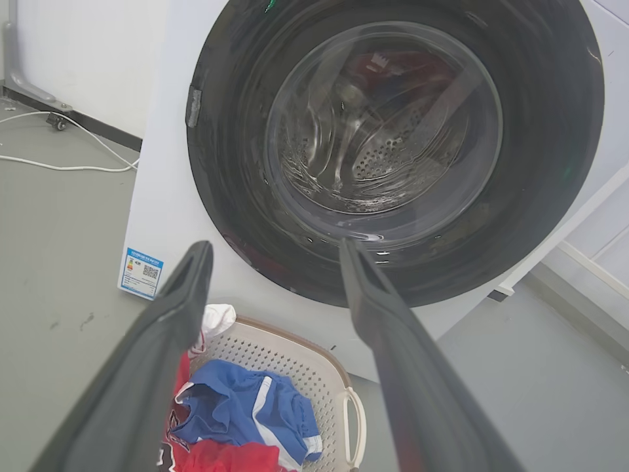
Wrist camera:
How far off is point x=220, y=254 from whoever took this picture? No need to be exact. About 54 cm from the camera.
How far does point x=476, y=359 lie from the point of view of this shot? No need to be exact. Somewhere near 100 cm.
Point x=62, y=123 and point x=343, y=85: which one is nearer to the camera? point x=343, y=85
